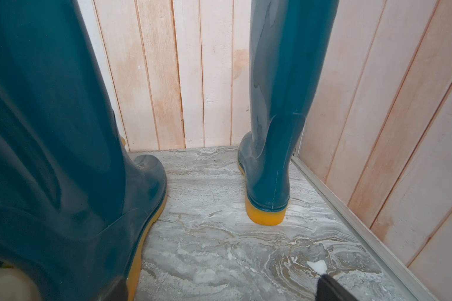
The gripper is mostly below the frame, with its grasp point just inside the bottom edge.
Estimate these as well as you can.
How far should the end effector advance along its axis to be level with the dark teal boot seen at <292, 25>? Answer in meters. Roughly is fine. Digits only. 0.12
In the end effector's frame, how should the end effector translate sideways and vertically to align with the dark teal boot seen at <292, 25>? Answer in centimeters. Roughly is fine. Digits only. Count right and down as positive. [5, -12]
